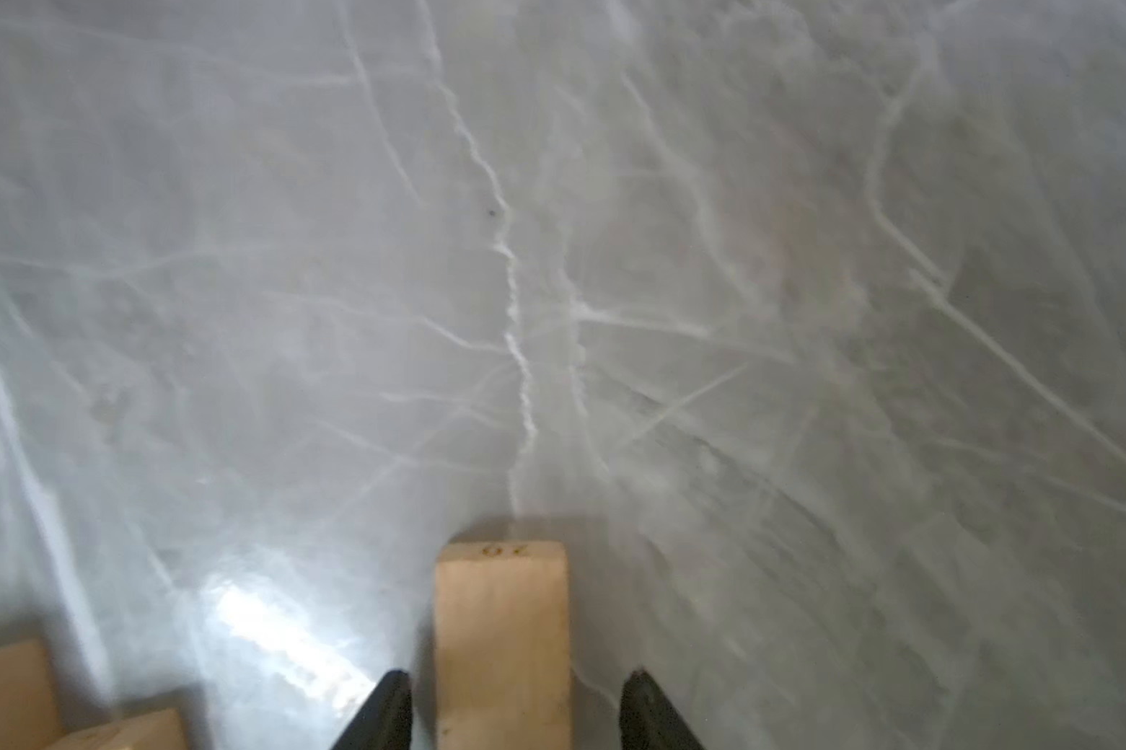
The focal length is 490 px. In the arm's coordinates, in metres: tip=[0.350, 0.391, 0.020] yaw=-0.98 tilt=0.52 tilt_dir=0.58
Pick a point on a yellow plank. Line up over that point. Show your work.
Yellow plank: at (499, 581)
Spot straight below the gripper: (516, 699)
Gap right in the image ~ -0.003 m
Gap up in the image ~ 0.024 m
Image right, in the arm's axes = (cos(yaw), sin(yaw)) = (cos(-0.98), sin(-0.98)) = (0.557, -0.830)
Image up, in the arm's axes = (-sin(yaw), cos(yaw)) = (0.830, 0.557)
Move = gap right * image right + gap up * image up = -0.003 * (0.557, -0.830) + 0.024 * (0.830, 0.557) = (0.018, 0.016) m
Target = tip + move = (0.350, 0.391) + (0.018, 0.016) = (0.368, 0.407) m
Length of the move = sqrt(0.018**2 + 0.016**2) = 0.024 m
Already lined up (within 0.02 m)? 0.024 >= 0.02, so no
